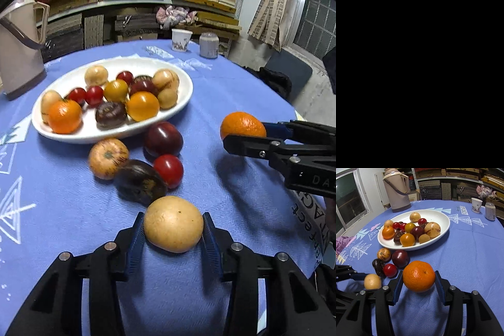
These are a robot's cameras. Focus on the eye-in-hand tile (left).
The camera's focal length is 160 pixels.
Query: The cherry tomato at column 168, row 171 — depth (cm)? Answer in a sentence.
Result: The cherry tomato at column 168, row 171 is at a depth of 13.4 centimetres.
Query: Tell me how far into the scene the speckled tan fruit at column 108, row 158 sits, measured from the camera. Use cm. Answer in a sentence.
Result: The range from the camera to the speckled tan fruit at column 108, row 158 is 13.6 centimetres.
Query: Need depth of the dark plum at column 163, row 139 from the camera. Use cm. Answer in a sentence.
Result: Looking through the camera, the dark plum at column 163, row 139 is about 14.7 centimetres away.
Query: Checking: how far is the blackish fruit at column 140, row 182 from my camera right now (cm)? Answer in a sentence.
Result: The camera is separated from the blackish fruit at column 140, row 182 by 11.4 centimetres.
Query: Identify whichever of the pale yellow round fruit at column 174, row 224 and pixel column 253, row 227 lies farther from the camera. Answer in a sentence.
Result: Out of the pale yellow round fruit at column 174, row 224 and pixel column 253, row 227, the one further from the camera is pixel column 253, row 227.
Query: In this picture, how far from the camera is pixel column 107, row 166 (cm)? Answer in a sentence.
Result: Relative to the camera, pixel column 107, row 166 sits at a depth of 13.4 centimetres.
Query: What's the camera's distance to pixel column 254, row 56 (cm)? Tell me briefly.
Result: Pixel column 254, row 56 is at a depth of 116.5 centimetres.
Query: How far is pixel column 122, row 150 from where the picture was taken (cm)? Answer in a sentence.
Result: The picture puts pixel column 122, row 150 at a depth of 14.3 centimetres.
